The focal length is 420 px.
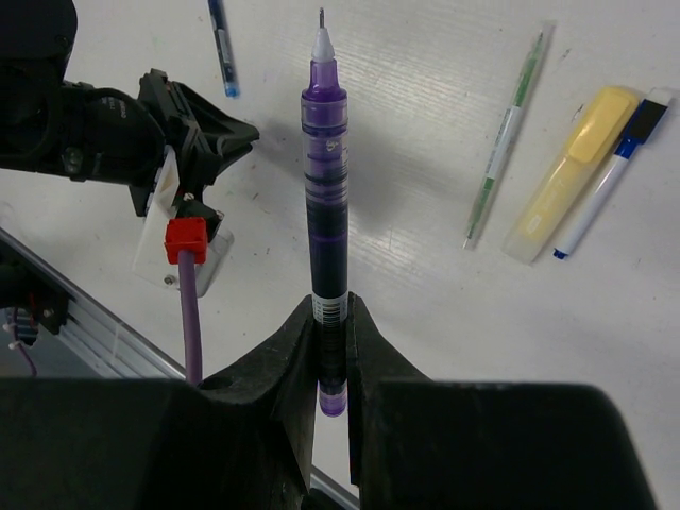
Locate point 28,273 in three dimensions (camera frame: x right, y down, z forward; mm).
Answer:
(-449, 29, 580)

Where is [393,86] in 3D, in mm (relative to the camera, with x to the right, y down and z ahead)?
(34, -125, 313)

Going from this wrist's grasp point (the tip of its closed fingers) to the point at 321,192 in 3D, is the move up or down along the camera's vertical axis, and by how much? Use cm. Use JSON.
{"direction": "up", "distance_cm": 3.2}

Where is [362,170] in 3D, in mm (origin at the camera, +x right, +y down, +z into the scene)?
(12, -66, 335)

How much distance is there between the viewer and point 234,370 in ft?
0.279

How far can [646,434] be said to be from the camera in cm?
27.1

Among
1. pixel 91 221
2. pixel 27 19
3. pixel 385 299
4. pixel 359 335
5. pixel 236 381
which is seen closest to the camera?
pixel 236 381

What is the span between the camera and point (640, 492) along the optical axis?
0.030 metres

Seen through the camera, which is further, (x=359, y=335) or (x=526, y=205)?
(x=526, y=205)

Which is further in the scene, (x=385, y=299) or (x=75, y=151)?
(x=385, y=299)

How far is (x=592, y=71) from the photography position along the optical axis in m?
0.254

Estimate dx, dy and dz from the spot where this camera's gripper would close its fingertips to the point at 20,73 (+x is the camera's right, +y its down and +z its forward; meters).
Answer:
(-0.137, -0.096, 0.030)

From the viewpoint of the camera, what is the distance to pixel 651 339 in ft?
0.858

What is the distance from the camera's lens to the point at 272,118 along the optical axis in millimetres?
367

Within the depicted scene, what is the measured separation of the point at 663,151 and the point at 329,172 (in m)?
0.248

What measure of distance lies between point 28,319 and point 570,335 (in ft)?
2.283

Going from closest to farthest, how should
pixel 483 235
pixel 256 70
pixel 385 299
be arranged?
1. pixel 483 235
2. pixel 385 299
3. pixel 256 70

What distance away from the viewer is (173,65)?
41.0 centimetres

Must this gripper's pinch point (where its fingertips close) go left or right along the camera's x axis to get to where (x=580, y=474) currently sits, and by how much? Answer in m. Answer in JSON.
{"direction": "right", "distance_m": 0.022}

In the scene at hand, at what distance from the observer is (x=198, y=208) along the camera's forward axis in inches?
9.28

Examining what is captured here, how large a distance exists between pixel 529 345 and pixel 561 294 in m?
0.043

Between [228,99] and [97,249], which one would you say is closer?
[228,99]

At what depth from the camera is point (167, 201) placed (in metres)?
0.225

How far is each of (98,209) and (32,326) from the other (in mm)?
247

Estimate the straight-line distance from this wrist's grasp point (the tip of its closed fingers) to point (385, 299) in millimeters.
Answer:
198

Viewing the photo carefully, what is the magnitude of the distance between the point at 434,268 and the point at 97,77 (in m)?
0.432

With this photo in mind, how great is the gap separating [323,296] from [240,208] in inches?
12.19
